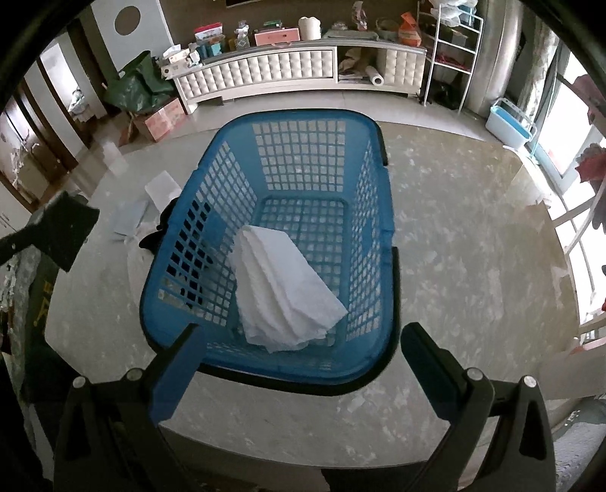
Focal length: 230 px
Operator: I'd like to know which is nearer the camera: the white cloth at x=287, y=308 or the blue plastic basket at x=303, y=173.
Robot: the white cloth
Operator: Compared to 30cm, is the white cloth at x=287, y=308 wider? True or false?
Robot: false
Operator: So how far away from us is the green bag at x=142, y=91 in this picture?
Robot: about 987mm
